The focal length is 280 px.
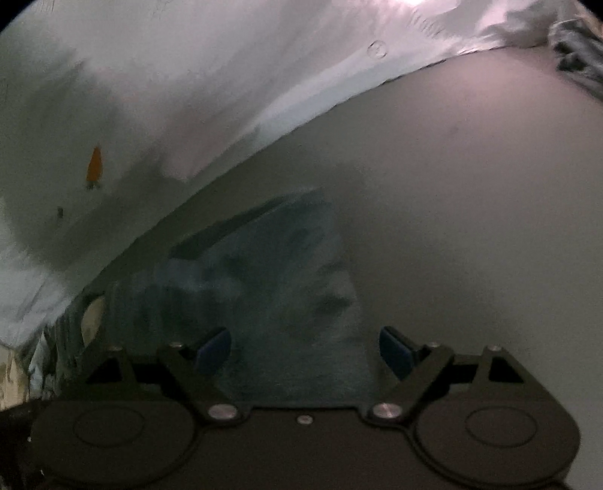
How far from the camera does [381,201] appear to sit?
214 millimetres

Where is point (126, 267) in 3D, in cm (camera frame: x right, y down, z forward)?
(-30.7, 1.5, 40.2)

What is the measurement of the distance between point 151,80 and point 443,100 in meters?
0.336

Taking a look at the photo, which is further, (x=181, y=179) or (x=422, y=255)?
(x=181, y=179)

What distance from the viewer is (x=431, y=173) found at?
8.08 inches

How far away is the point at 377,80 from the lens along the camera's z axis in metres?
0.309

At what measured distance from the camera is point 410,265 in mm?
175

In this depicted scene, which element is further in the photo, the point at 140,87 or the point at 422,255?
the point at 140,87

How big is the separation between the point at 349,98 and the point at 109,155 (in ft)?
1.127

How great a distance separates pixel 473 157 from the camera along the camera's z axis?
0.629 feet

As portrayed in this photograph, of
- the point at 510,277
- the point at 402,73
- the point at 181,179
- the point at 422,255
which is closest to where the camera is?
the point at 510,277

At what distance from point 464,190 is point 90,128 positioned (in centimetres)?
43.7

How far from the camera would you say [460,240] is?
0.165 meters

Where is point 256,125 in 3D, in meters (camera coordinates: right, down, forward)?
(-0.067, -0.172, 0.328)

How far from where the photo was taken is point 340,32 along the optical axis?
250 mm

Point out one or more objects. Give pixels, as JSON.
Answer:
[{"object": "jeans", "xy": [271, 271]}]

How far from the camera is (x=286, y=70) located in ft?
0.905

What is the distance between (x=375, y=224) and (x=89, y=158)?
397mm
